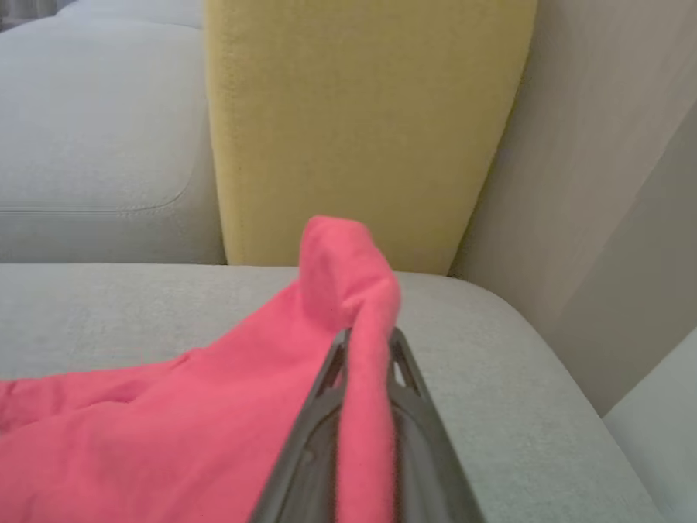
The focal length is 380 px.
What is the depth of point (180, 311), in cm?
27.5
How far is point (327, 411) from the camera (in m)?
0.076
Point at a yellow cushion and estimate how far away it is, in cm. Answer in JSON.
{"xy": [362, 86], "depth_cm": 33.5}
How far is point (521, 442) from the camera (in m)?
0.244
